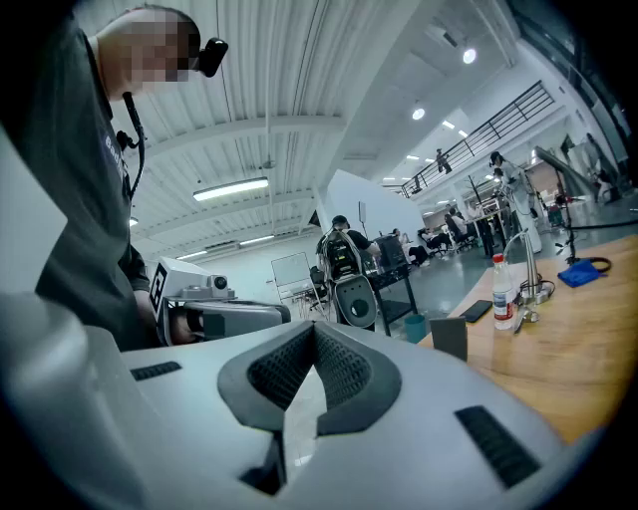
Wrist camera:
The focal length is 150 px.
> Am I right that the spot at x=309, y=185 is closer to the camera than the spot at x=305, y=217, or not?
Yes
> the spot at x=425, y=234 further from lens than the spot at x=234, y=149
Yes
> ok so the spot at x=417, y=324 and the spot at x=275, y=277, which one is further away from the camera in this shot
Of the two, the spot at x=417, y=324 and the spot at x=275, y=277, the farther is the spot at x=275, y=277.
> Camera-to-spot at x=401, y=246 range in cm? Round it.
From the lens, the spot at x=401, y=246 is about 348 centimetres away.
